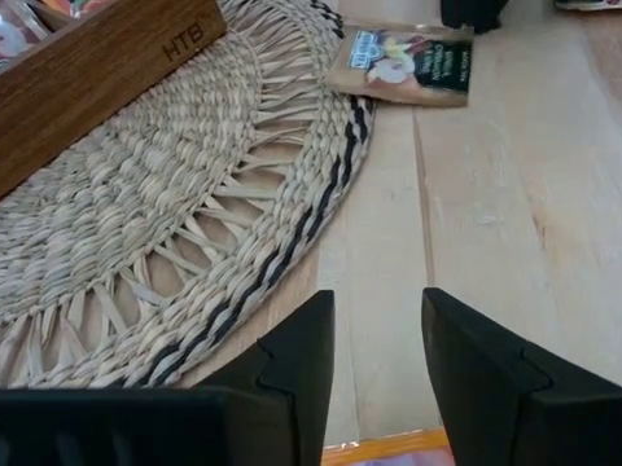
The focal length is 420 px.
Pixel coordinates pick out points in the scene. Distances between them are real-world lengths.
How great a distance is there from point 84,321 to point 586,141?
0.229m

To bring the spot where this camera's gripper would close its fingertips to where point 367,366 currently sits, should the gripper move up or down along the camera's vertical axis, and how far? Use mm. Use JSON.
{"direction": "down", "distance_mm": 26}

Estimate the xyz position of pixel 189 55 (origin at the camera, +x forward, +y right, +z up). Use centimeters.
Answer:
(28.2, -7.9, 11.7)

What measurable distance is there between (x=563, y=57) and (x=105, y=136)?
258mm

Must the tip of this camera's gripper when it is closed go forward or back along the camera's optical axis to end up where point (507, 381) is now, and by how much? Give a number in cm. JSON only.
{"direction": "back", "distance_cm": 4.9}

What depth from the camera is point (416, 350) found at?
14.4 centimetres

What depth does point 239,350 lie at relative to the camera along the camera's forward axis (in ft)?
0.527

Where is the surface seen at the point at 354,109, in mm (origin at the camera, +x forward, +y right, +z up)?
(219, 23, 65)

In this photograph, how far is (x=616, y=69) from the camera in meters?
0.197

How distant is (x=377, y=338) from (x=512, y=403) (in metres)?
0.092

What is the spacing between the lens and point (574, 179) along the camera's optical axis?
0.167 m

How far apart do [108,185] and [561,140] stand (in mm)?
225

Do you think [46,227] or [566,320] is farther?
[46,227]

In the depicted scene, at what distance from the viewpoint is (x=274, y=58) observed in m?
0.262

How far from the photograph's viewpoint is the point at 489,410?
6.6 centimetres

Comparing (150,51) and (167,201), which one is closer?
(167,201)

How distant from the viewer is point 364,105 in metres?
0.219

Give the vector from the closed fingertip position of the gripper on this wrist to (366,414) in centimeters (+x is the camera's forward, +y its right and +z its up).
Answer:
(2.7, 0.0, -3.9)

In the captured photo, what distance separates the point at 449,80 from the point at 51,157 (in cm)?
22.7

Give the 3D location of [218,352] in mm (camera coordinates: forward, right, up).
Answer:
(162, -35, -46)

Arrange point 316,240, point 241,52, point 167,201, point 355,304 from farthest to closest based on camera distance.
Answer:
point 241,52
point 167,201
point 316,240
point 355,304

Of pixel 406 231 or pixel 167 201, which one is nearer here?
pixel 406 231

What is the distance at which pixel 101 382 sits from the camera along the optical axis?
0.527 ft

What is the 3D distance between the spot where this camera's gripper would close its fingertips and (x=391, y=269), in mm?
58

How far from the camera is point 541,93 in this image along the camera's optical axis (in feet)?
0.655

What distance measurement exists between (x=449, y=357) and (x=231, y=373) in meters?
0.044

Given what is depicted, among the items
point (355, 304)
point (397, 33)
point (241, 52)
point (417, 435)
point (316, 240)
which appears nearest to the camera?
point (417, 435)
